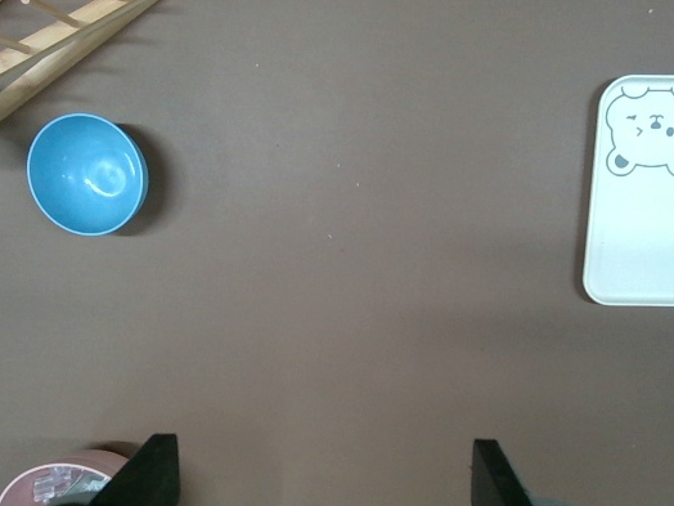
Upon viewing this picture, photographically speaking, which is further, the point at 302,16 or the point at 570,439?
the point at 570,439

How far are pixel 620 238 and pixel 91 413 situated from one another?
2.350ft

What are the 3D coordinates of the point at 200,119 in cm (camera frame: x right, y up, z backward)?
(-16.3, 15.9, -60.9)

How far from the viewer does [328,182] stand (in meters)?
0.607

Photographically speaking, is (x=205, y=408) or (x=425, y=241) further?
(x=205, y=408)

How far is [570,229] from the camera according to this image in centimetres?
59.2

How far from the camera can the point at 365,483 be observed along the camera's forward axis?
654mm

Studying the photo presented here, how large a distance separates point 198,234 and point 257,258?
7.9cm

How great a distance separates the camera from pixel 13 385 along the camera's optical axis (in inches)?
26.53

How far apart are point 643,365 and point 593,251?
6.44 inches

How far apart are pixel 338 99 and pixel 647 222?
39.6cm

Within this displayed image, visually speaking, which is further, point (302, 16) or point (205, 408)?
point (205, 408)

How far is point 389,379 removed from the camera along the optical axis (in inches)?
24.93

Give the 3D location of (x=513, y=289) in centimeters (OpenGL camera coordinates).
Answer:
(21.9, -4.5, -60.7)

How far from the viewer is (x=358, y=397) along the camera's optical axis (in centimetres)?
63.9

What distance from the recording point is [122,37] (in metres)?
0.604

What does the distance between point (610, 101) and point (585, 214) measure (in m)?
0.132

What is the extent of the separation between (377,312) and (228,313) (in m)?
0.190

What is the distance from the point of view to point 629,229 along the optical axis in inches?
23.01

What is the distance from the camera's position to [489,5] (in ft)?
1.864

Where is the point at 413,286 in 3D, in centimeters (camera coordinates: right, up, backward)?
(9.5, -4.2, -61.6)
